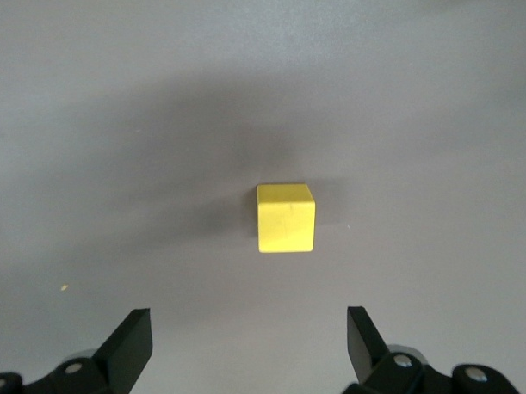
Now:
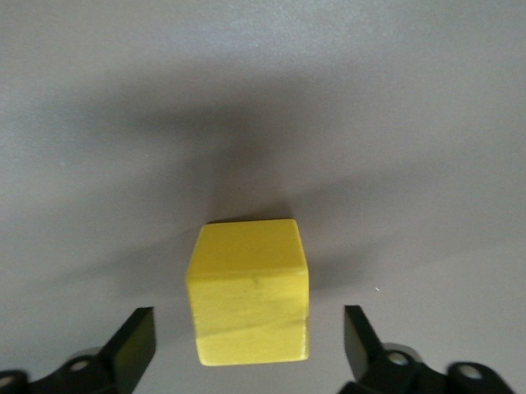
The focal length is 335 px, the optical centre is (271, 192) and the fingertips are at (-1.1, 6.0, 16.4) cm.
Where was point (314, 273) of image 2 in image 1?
[315, 215]
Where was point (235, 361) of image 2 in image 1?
[277, 250]
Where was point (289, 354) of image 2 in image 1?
[304, 247]
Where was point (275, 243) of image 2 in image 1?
[298, 192]
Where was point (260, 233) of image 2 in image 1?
[289, 189]
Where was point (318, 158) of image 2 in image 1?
[321, 153]
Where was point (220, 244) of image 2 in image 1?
[270, 192]
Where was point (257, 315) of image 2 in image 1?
[290, 225]
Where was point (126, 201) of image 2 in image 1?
[204, 169]
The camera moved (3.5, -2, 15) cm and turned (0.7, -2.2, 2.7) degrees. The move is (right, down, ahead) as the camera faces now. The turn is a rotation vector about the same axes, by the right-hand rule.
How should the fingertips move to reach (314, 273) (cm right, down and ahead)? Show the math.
Match in image 1: (315, 215)
Lens distortion: small
Without the rotation = (315, 215) rotated by (-0.7, 2.2, -2.7) degrees = (329, 217)
Parallax in y = 217 - 273 = -56 px
Pixels from centre = 217 - 192 = 25 px
Depth = (focal length * move down - pixels from centre * move ahead) / parallax = (335 * (-2) - 25 * 15) / (-56) = (-670 - 375) / (-56) = -1045 / (-56) = 18.7 cm
Right of the camera = (x - centre x) * depth / focal length = (314 - 271) * 18.7 / 335 = 2.4 cm
Down from the camera = (y - centre y) * depth / focal length = (273 - 192) * 18.7 / 335 = 4.5 cm
Offset = (right, down, depth) - fingertips = (2.4, 4.5, 18.7) - (-1.1, 6.0, 16.4) = (3.5, -1.5, 2.3) cm
Between the fingers? no
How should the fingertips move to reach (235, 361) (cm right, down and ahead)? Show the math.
Match in image 1: (277, 250)
Lens distortion: small
Without the rotation = (277, 250) rotated by (-0.7, 2.2, -2.7) degrees = (293, 254)
Parallax in y = 254 - 361 = -107 px
Pixels from centre = 254 - 192 = 62 px
Depth = (focal length * move down - pixels from centre * move ahead) / parallax = (335 * (-2) - 62 * 15) / (-107) = (-670 - 930) / (-107) = -1600 / (-107) = 15.0 cm
Right of the camera = (x - centre x) * depth / focal length = (235 - 271) * 15.0 / 335 = -1.6 cm
Down from the camera = (y - centre y) * depth / focal length = (361 - 192) * 15.0 / 335 = 7.6 cm
Offset = (right, down, depth) - fingertips = (-1.6, 7.6, 15.0) - (-1.1, 6.0, 16.4) = (-0.5, 1.6, -1.4) cm
Between the fingers? maybe
